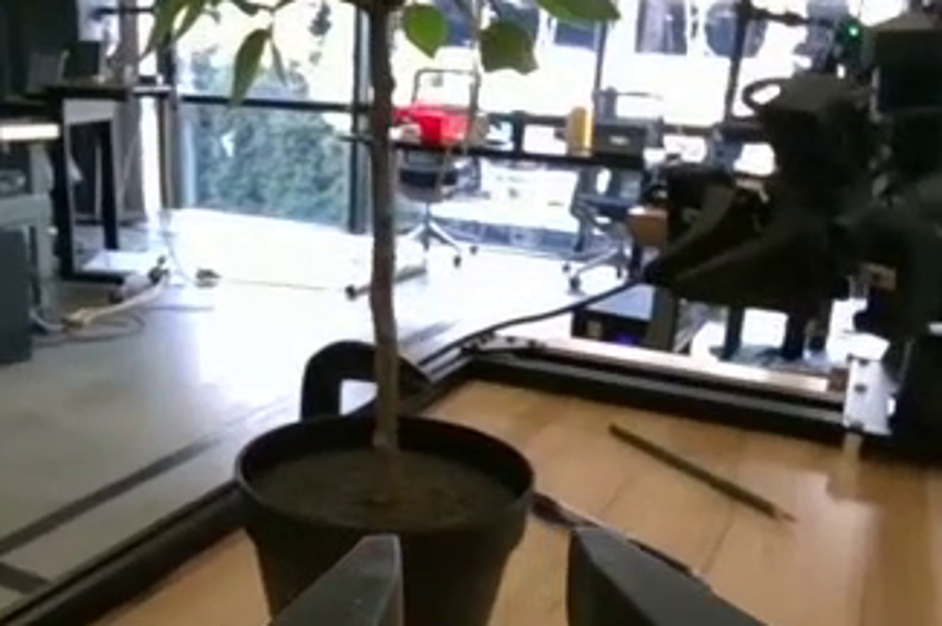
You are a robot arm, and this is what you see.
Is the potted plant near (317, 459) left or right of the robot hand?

left

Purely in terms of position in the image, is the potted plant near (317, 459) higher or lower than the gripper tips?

higher

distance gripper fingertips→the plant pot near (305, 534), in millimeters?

roughly 233mm

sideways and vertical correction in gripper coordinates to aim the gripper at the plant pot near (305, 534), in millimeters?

left 43mm and down 102mm

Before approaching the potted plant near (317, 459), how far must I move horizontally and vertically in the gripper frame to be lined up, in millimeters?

left 46mm and down 108mm

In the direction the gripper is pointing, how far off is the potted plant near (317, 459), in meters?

roughly 0.290m

